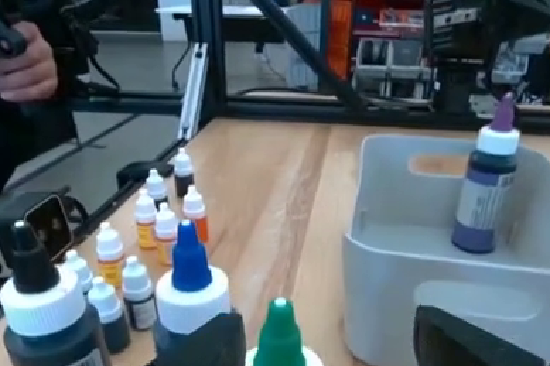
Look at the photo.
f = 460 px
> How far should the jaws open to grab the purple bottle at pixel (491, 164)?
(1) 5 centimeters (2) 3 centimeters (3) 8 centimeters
2
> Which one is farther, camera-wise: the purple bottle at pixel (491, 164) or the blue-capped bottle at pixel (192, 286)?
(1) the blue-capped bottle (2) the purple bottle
2
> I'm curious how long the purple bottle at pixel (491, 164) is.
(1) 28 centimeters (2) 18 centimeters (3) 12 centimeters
3
